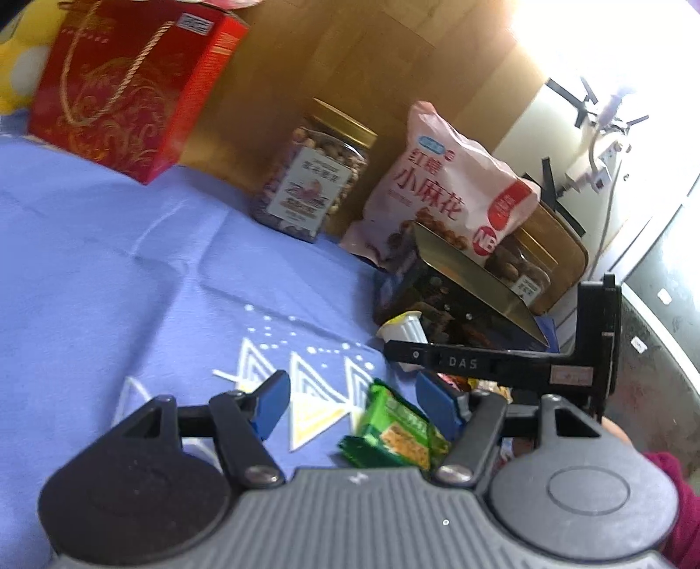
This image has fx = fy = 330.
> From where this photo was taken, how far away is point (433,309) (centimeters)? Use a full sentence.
The estimated depth of point (433,309) from the camera is 32.0 cm.
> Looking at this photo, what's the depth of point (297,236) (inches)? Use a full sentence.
Seen from the camera, point (297,236) lies at a depth of 15.1 in.
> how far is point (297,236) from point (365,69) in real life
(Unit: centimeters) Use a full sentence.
The direct distance between point (365,69) and point (297,236) works out to 23.9 cm.
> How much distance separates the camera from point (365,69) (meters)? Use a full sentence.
Point (365,69) lies at roughly 0.345 m from the camera.
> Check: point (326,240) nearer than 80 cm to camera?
yes
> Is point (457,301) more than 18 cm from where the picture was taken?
yes
